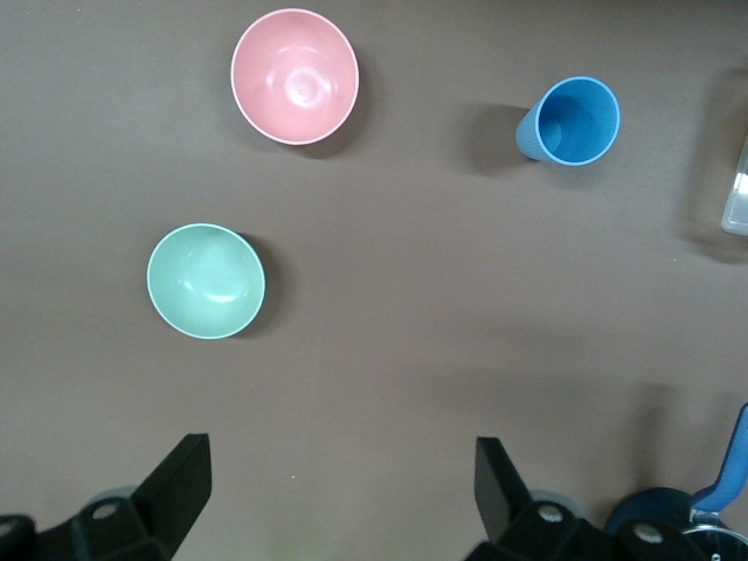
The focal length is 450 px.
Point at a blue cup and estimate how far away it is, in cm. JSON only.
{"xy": [569, 127], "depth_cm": 51.7}
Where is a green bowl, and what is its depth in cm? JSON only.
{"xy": [206, 277], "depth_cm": 56.4}
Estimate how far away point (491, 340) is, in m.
0.58
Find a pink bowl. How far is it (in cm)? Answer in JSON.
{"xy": [295, 67], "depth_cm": 51.7}
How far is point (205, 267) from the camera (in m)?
0.56
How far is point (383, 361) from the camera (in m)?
0.59
